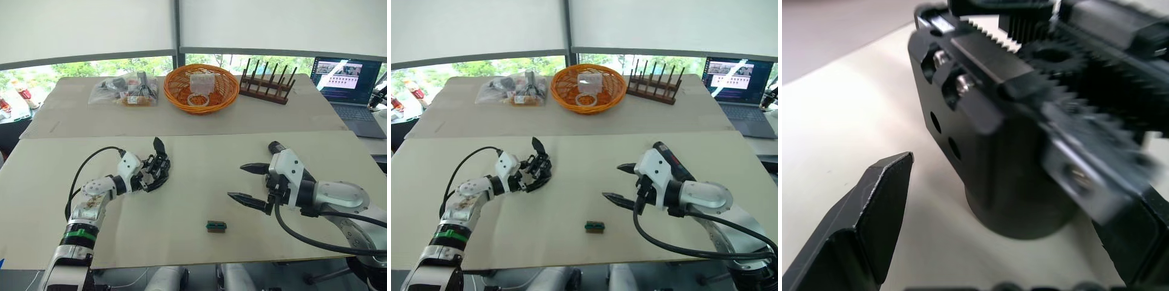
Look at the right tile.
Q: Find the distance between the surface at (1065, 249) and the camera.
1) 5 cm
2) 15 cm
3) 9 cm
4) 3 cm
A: 3)
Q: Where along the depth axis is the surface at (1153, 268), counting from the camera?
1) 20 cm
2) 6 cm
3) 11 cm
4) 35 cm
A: 2)
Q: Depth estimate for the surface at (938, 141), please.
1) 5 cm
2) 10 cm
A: 2)
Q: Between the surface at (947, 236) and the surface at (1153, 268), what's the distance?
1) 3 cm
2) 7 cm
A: 2)
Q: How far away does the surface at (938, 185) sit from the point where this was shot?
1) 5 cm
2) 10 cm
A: 2)
